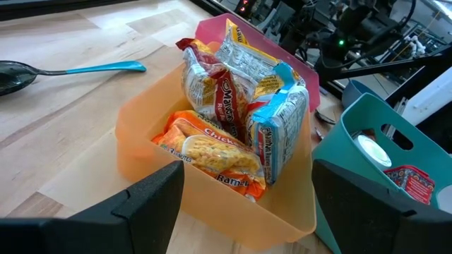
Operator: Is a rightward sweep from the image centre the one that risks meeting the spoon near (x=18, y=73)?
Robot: no
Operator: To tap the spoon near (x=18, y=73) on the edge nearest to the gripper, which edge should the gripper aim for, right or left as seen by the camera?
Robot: right
